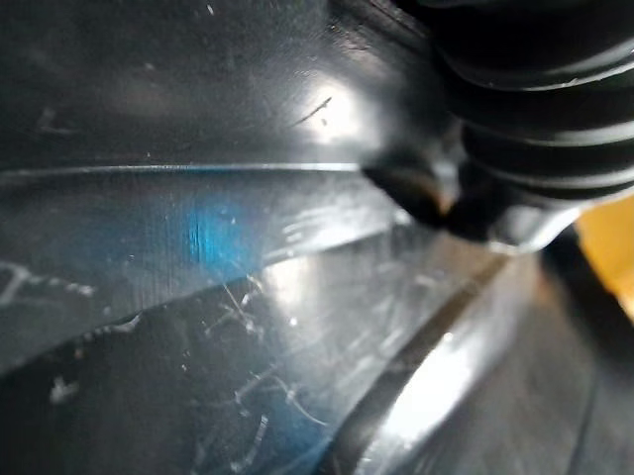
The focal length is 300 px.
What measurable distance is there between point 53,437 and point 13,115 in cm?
7.0

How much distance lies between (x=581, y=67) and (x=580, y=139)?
2.1 cm

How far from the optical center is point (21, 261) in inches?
2.72

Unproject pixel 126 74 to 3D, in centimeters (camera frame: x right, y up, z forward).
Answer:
(-4.9, 4.2, 7.3)

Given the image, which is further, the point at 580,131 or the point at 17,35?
the point at 580,131

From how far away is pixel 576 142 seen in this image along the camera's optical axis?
8.5cm

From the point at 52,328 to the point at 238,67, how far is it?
0.080 m

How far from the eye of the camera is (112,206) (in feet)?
0.278

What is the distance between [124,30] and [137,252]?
0.053 metres

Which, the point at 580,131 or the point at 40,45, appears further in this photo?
the point at 580,131

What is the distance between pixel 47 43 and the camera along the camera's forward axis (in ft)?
0.199

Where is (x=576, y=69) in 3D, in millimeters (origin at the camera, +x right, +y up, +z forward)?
(60, 43, 71)

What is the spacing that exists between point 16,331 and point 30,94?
52mm

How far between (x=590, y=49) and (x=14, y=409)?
0.149 m

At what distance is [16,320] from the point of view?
67 mm

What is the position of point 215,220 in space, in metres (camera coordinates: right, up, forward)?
(-0.034, 0.008, 0.093)

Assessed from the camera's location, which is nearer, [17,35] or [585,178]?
[17,35]

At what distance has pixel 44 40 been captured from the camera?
0.060 meters

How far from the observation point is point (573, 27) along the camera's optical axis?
0.069 m

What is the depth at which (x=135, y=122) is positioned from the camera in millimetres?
84

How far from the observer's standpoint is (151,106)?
82 mm
